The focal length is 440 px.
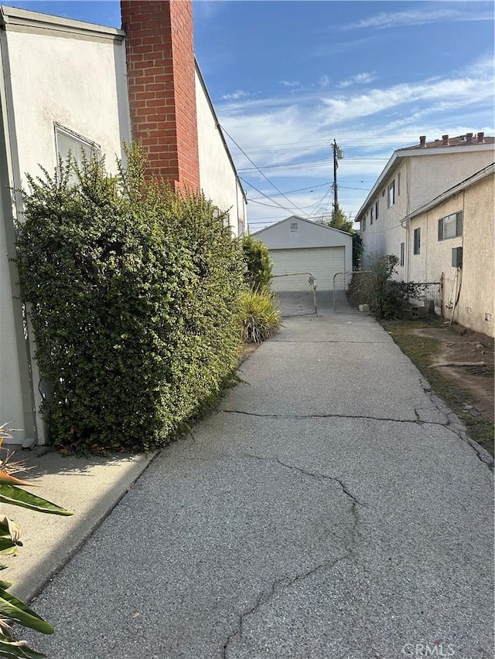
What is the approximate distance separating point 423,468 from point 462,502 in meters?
0.54

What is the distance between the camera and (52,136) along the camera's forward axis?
4246 mm

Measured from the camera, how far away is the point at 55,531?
2.84 meters

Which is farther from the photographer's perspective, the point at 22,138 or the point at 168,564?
the point at 22,138

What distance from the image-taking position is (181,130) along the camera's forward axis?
6.01m

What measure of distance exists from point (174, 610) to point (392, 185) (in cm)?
1919

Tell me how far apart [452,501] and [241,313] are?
11.7ft

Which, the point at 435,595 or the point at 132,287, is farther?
the point at 132,287

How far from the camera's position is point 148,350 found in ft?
12.0

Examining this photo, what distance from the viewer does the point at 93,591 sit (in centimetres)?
233

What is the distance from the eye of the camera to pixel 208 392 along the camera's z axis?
184 inches

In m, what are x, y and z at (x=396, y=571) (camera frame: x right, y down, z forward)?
(0.82, 1.33, 2.43)

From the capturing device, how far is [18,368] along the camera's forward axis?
12.9ft

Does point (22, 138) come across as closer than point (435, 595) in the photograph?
No

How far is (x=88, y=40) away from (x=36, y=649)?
5.58m

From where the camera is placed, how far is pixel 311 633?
6.68ft

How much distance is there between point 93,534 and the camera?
283cm

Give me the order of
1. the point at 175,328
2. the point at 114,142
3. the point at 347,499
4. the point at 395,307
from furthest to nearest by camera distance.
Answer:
the point at 395,307 → the point at 114,142 → the point at 175,328 → the point at 347,499

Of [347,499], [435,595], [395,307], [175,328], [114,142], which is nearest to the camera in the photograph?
[435,595]

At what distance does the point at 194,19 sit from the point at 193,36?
0.85 ft

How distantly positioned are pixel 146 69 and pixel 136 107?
48cm

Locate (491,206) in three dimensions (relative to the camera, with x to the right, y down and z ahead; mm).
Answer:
(4835, -2436, 8781)

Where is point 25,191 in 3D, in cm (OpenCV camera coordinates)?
(-189, -117, 378)
